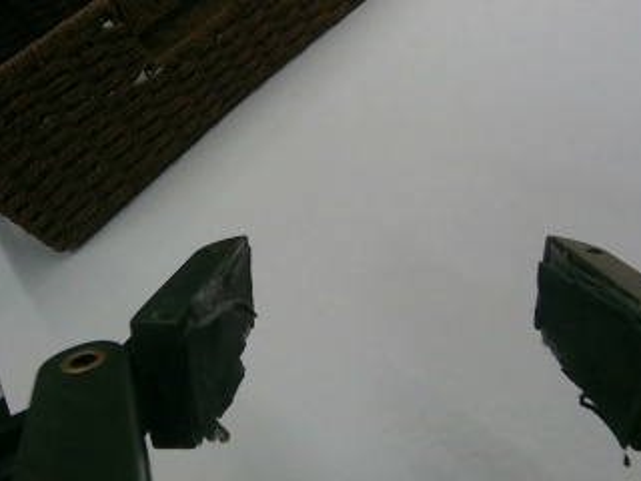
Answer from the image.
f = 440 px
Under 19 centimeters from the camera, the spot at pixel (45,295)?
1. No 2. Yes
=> 1. No
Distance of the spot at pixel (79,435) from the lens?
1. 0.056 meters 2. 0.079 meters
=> 1. 0.056 meters
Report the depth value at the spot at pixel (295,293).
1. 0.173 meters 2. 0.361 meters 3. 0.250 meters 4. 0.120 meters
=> 3. 0.250 meters
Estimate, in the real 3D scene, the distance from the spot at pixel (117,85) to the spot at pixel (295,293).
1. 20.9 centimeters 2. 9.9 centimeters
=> 1. 20.9 centimeters
